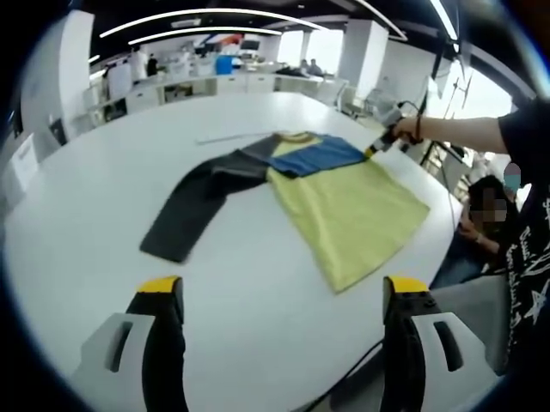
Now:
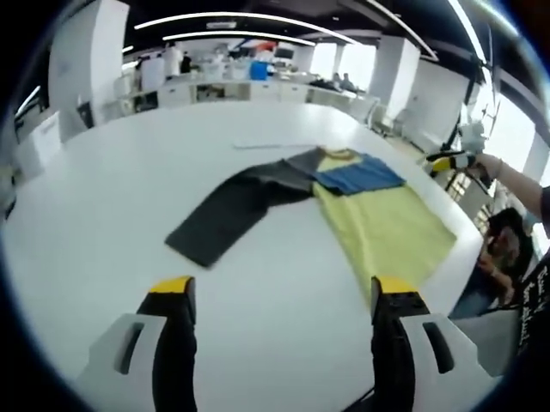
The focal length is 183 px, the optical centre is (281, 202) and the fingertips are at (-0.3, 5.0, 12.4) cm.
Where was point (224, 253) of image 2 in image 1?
[193, 247]
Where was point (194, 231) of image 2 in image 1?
[164, 230]
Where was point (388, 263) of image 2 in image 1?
[350, 242]
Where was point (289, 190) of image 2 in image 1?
[240, 178]
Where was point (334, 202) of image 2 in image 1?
[288, 184]
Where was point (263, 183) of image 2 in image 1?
[212, 174]
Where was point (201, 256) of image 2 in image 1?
[174, 254]
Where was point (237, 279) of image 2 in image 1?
[205, 270]
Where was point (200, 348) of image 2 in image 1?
[186, 346]
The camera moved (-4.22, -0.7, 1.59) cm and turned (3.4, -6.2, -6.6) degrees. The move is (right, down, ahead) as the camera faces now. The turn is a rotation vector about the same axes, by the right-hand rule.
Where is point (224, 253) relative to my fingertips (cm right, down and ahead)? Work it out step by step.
Match in image 1: (193, 247)
Lens distortion: too large to triangulate
Depth by eye ≈ 23.2 cm
Right of the camera ≈ -7.7 cm
Down from the camera ≈ 6.9 cm
From the fingertips = (right, down, depth) − fingertips = (-7.7, 6.9, 23.2) − (-0.3, 5.0, 12.4) = (-7.4, 1.9, 10.8) cm
Would the fingertips close on that exact spot? no
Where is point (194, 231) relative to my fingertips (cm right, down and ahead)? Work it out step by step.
Match in image 1: (164, 230)
Lens distortion: too large to triangulate
Depth by eye ≈ 24.8 cm
Right of the camera ≈ -13.0 cm
Down from the camera ≈ 4.3 cm
From the fingertips = (right, down, depth) − fingertips = (-13.0, 4.3, 24.8) − (-0.3, 5.0, 12.4) = (-12.7, -0.7, 12.4) cm
Would the fingertips close on that exact spot? no
